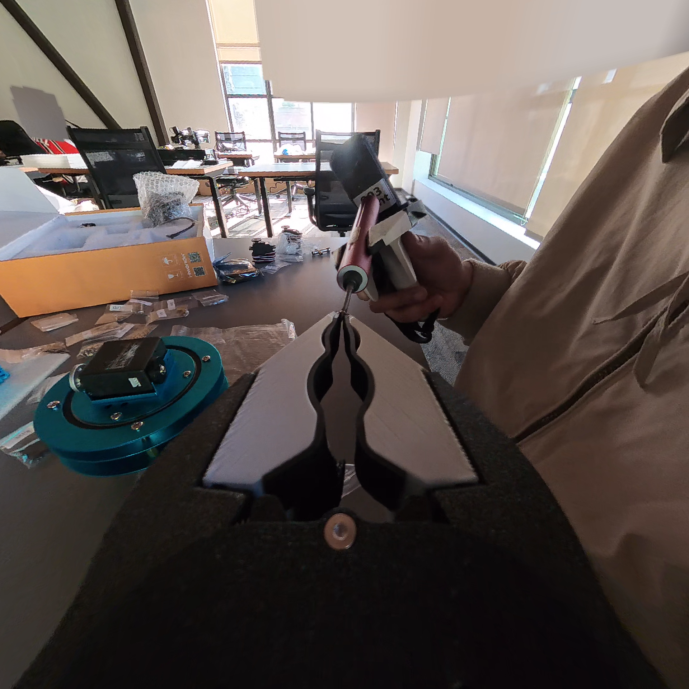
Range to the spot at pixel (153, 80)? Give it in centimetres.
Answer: 482.5 cm
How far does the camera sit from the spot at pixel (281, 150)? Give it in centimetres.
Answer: 374.6 cm
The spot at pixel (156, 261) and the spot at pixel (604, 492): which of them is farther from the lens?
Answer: The spot at pixel (156, 261)
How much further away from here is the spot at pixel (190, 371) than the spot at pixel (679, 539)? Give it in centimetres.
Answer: 11.1 cm
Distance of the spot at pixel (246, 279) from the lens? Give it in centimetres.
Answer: 53.6 cm
